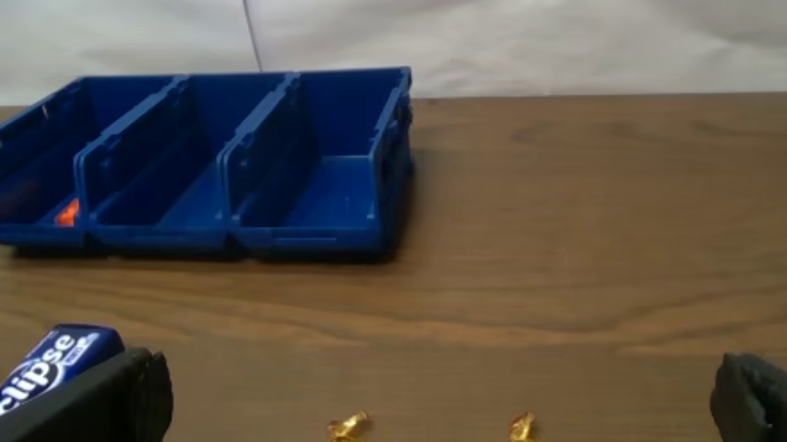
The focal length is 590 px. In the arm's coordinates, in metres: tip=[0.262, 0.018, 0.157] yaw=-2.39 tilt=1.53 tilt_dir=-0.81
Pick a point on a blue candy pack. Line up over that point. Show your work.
Blue candy pack: pixel (79, 346)
Going straight down, the gripper lands: below the picture
Error right in the picture ≈ -0.206 m
Error up in the picture ≈ 0.141 m
Picture right, in the arm's axes = (cos(yaw), sin(yaw)) = (cos(-2.39), sin(-2.39)) = (-0.731, -0.683)
Picture up, in the arm's axes = (-sin(yaw), cos(yaw)) = (0.683, -0.731)
Move = error right · picture right + error up · picture up = -0.206 · (-0.731, -0.683) + 0.141 · (0.683, -0.731) = (0.247, 0.038) m
New position = tip + move = (0.262, 0.018) + (0.247, 0.038) = (0.509, 0.056) m
Distance to move = √(0.247² + 0.038²) = 0.250 m
Lined up before moving (within 0.02 m)? 0.250 ≥ 0.02, so no
